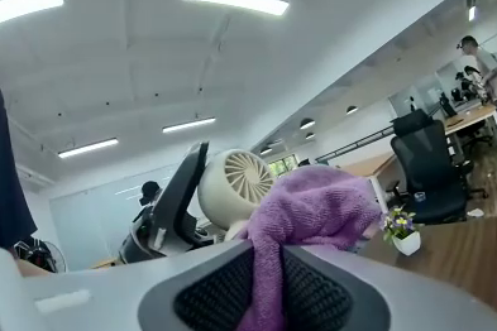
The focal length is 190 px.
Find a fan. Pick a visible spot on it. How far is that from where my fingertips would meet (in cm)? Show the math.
Where the fingertips would meet: pixel (258, 237), depth ~ 10.7 cm
Fan: pixel (235, 181), depth ~ 15.8 cm
Ahead = object depth - fingertip depth = 15.8 - 10.7 = 5.1 cm
Right of the fingertips ~ -2.2 cm
Down from the fingertips ~ -2.5 cm
Distance = sqrt(ahead**2 + right**2 + down**2) = sqrt(5.1**2 + (-2.2)**2 + (-2.5)**2) = 6.1 cm
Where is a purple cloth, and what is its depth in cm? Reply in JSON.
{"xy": [316, 206], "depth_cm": 11.1}
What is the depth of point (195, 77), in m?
3.922
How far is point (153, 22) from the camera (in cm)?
227.2
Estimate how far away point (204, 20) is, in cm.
268.4
